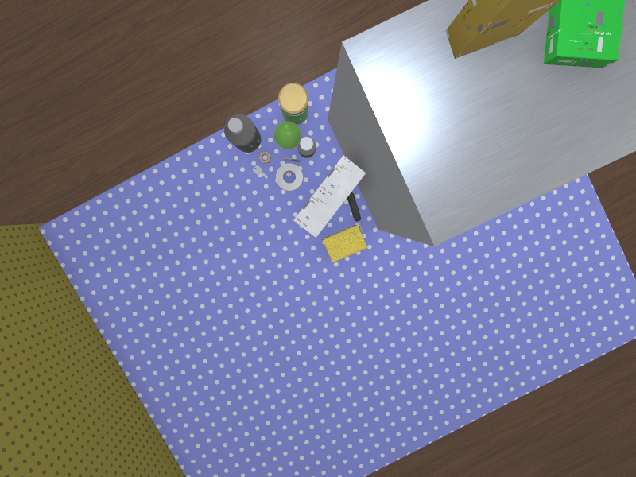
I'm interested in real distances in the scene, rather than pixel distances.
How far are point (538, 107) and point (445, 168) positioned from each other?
0.152m

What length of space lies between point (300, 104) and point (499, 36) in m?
0.435

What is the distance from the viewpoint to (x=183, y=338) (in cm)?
97.7

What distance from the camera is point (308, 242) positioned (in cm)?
96.4

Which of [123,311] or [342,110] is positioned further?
[123,311]

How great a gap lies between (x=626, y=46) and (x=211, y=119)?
160.1 centimetres

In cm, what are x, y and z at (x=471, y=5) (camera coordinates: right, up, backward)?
(17.7, 27.0, -43.0)

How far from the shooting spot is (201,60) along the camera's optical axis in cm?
175.4

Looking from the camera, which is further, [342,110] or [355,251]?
[355,251]

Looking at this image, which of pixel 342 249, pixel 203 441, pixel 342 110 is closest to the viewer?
pixel 342 110

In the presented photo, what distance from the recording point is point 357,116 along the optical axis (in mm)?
616

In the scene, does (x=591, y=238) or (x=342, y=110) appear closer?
(x=342, y=110)

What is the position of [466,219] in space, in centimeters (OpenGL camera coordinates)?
(21.0, 2.8, -52.6)

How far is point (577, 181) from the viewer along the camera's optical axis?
965 mm

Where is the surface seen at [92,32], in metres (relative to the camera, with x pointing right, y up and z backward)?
(-1.051, 0.958, -1.736)

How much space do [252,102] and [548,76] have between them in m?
1.472

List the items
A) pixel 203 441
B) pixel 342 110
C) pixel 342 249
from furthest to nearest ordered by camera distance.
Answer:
pixel 203 441 > pixel 342 249 > pixel 342 110

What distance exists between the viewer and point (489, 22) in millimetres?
409

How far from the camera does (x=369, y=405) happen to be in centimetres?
100.1

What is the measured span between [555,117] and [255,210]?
0.664 metres

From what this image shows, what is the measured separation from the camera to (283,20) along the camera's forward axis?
5.733 feet

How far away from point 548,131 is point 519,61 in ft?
0.343

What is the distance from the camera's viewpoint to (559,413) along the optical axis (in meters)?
1.926
